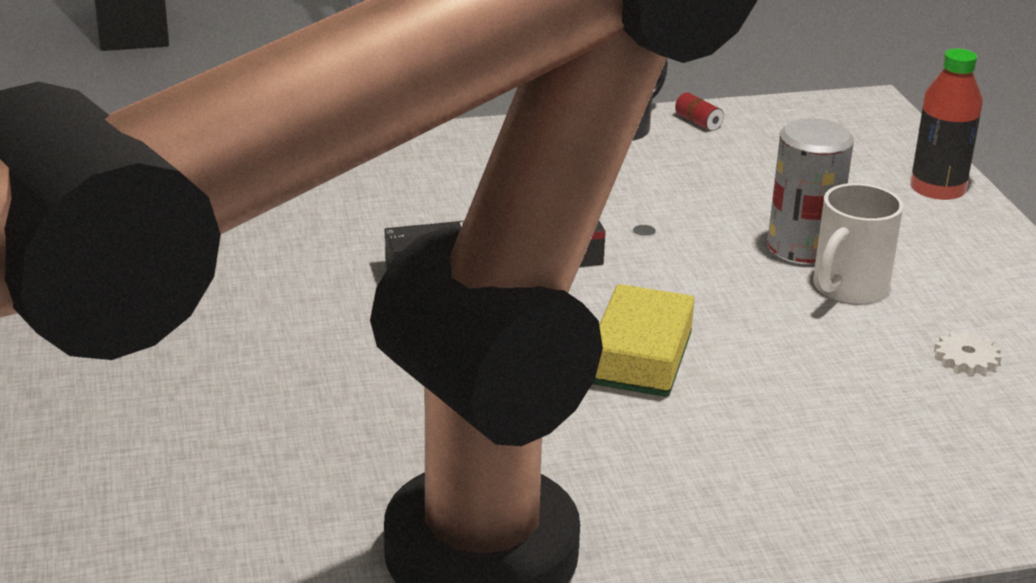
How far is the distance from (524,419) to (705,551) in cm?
21.2

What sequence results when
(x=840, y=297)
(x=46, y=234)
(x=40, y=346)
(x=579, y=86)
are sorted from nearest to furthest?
(x=46, y=234)
(x=579, y=86)
(x=40, y=346)
(x=840, y=297)

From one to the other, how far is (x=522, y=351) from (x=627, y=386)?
0.342 metres

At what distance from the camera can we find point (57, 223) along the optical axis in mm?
769

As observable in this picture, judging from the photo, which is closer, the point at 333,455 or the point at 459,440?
the point at 459,440

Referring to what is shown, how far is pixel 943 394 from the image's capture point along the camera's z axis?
135.8cm

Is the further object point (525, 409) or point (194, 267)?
point (525, 409)

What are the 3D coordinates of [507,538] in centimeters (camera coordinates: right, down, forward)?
(-0.7, 16.6, 111.9)

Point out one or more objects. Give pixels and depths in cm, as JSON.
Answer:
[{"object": "bottle", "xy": [948, 129], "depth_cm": 161.2}, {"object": "battery", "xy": [699, 111], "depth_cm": 176.6}]

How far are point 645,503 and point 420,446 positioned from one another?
7.13 inches

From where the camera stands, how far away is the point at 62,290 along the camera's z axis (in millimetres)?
786

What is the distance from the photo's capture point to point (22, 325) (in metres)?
1.414

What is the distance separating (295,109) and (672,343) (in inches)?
22.06

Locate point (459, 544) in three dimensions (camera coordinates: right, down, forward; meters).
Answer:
(-0.040, 0.171, 1.122)

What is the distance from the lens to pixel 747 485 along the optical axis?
124.9 cm

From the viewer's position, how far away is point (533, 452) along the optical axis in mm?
1101

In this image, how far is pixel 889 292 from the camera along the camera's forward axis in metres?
1.495

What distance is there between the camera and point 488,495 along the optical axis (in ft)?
3.599
